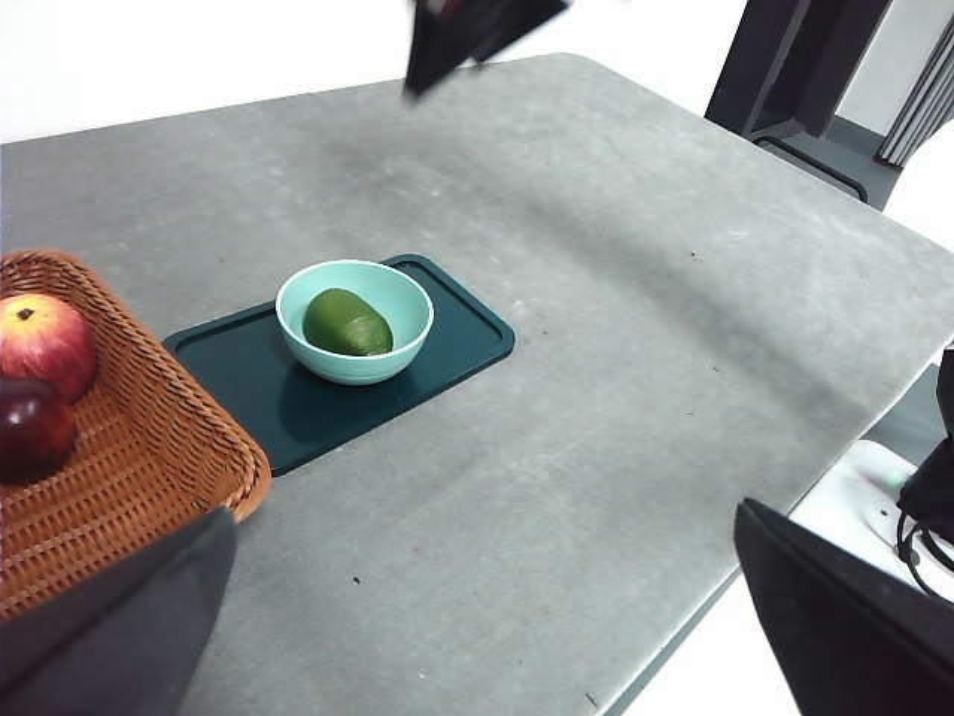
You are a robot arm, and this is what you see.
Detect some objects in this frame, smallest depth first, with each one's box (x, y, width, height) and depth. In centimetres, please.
1. red apple: [0, 377, 75, 108]; 40.4 cm
2. red apple: [0, 294, 95, 109]; 43.7 cm
3. brown wicker basket: [0, 251, 270, 371]; 46.2 cm
4. green avocado: [303, 288, 91, 69]; 53.6 cm
5. dark green tray: [164, 255, 350, 221]; 55.5 cm
6. light green bowl: [276, 260, 158, 125]; 57.5 cm

